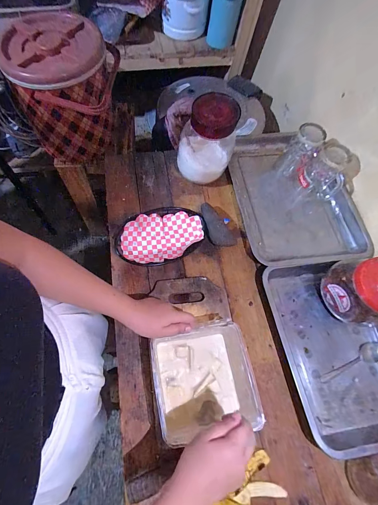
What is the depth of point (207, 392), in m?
0.443
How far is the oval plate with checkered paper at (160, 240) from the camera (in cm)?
62.7
